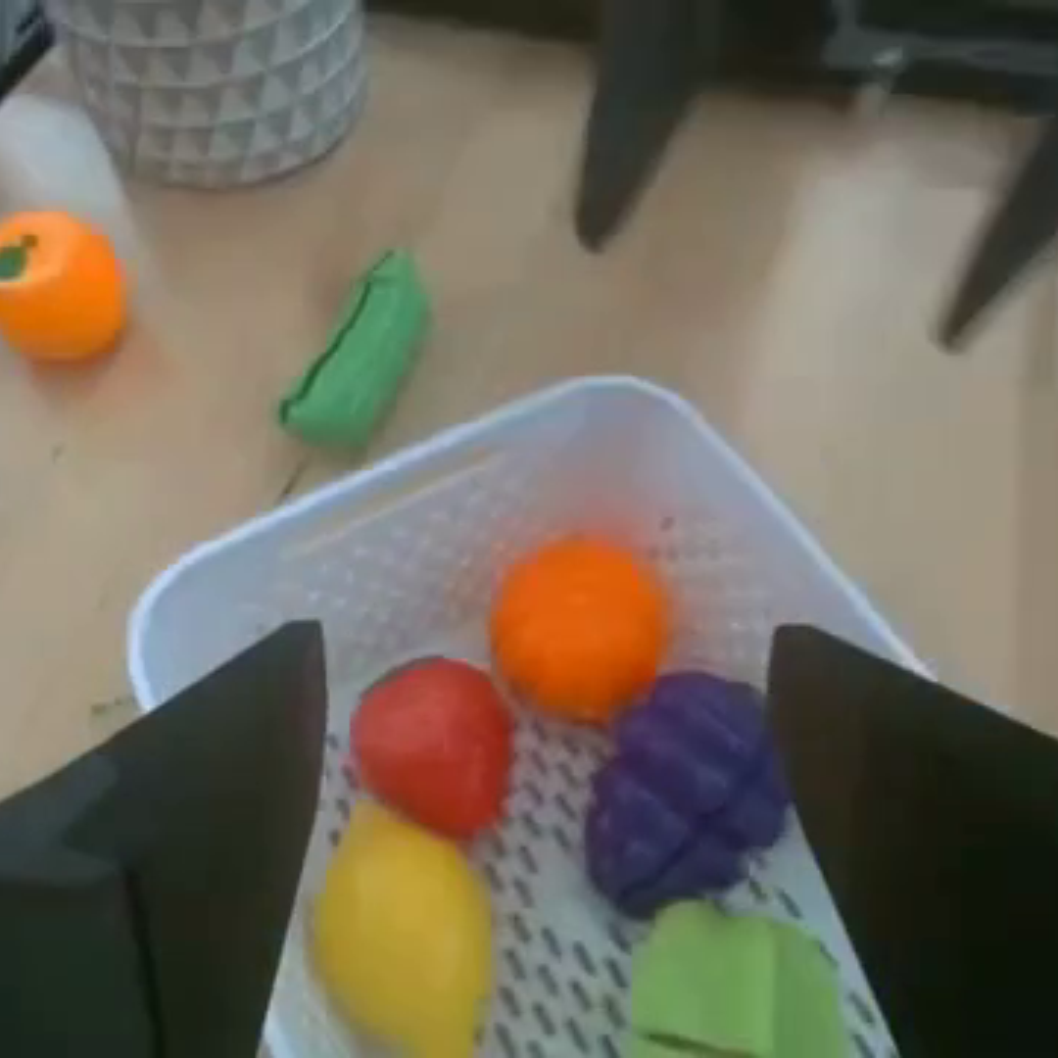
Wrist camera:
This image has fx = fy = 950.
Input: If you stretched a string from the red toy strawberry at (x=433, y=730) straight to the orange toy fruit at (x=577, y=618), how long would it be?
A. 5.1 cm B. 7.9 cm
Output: A.
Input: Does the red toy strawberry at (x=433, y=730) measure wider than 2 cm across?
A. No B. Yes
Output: B.
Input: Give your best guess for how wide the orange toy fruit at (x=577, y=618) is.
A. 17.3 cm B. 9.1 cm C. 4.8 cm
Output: C.
